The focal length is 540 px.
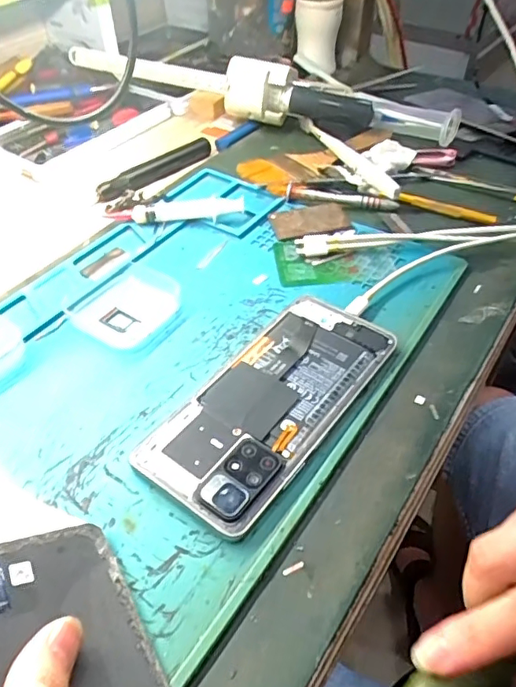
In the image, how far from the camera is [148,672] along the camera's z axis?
0.691ft

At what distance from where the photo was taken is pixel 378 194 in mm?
445

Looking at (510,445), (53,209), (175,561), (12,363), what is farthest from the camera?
(510,445)

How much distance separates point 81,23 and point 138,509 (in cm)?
56.2

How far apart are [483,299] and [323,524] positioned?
0.645 feet

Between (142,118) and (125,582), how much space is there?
48.6 centimetres

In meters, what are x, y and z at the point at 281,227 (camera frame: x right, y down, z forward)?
(0.019, -0.092, 0.423)

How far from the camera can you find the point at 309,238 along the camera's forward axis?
15.84 inches

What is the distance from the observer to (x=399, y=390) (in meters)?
0.31

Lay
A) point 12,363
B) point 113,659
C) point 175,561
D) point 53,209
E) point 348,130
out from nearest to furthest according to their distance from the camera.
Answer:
1. point 113,659
2. point 175,561
3. point 12,363
4. point 53,209
5. point 348,130

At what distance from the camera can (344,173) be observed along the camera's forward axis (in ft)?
1.53

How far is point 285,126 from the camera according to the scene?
0.55 m

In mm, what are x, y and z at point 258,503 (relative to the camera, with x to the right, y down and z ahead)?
(0, 76, 255)

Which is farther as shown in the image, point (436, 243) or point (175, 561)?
point (436, 243)

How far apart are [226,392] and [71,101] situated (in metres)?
0.42

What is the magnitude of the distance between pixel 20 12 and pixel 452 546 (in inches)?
34.99

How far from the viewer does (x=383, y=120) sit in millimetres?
527

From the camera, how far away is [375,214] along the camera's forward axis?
435 millimetres

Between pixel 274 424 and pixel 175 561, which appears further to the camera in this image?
pixel 274 424

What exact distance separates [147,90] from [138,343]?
0.38 metres

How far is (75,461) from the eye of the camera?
0.922 feet

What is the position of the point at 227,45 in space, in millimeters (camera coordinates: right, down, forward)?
(-38, -372, 667)

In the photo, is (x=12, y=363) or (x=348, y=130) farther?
(x=348, y=130)
